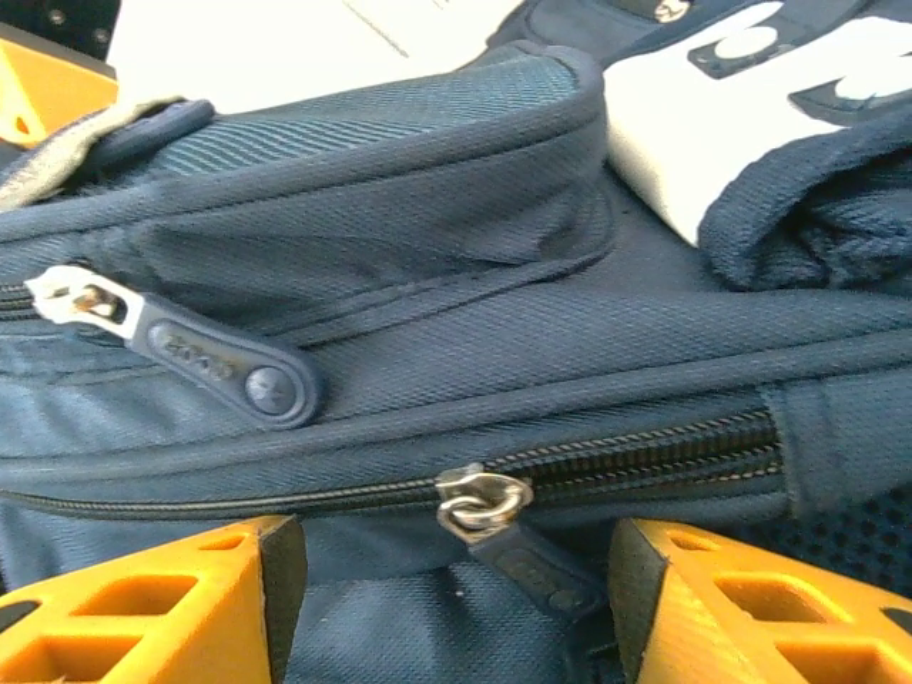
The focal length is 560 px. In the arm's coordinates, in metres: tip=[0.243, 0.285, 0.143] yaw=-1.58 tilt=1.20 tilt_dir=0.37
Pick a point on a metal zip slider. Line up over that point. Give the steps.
Metal zip slider: at (482, 502)
Spot straight below the gripper: (456, 541)
Offset right in the picture ~ 0.014 m
Offset up in the picture ~ 0.002 m
Picture right, in the arm's axes = (cos(yaw), sin(yaw)) = (cos(-1.58), sin(-1.58)) = (-0.009, -1.000)
Picture up, in the arm's axes = (-sin(yaw), cos(yaw)) = (1.000, -0.009)
Move = offset right * picture right + offset up * picture up = 0.014 * (-0.009, -1.000) + 0.002 * (1.000, -0.009) = (0.002, -0.014) m
New position = tip + move = (0.243, 0.285) + (0.002, -0.014) = (0.245, 0.271) m
Distance to move = sqrt(0.002**2 + (-0.014)**2) = 0.014 m
Already lined up (within 0.02 m)? 0.014 < 0.02, so yes
